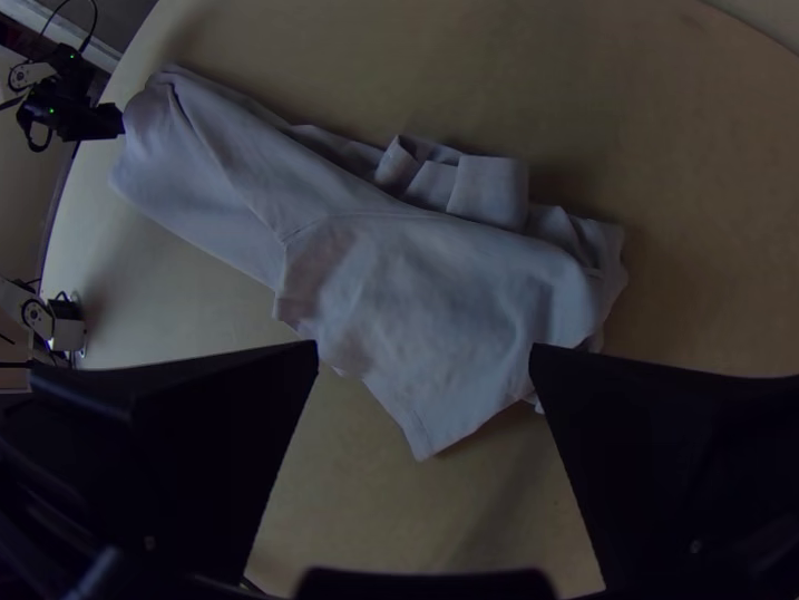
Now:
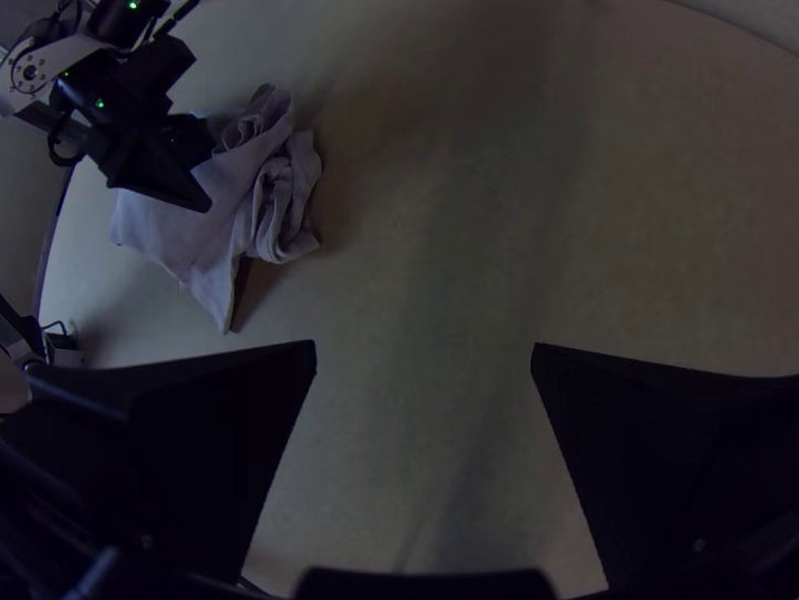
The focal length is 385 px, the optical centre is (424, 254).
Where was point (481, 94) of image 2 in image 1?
[563, 98]
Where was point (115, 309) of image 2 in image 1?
[119, 280]
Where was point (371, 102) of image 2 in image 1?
[432, 86]
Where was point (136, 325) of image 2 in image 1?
[141, 302]
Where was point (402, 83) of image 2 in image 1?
[471, 69]
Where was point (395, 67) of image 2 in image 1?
[463, 48]
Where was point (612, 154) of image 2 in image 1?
[696, 196]
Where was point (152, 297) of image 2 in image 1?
[159, 275]
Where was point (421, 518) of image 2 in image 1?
[438, 546]
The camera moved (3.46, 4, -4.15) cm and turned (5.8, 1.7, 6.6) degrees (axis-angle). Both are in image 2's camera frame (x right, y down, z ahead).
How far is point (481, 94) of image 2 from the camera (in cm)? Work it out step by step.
Match in image 1: (563, 98)
Lens distortion: too large to triangulate
Depth by eye ~ 31.7 cm
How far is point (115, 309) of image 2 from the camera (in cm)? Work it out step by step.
Match in image 1: (119, 280)
Lens distortion: too large to triangulate
Depth by eye ~ 39.8 cm
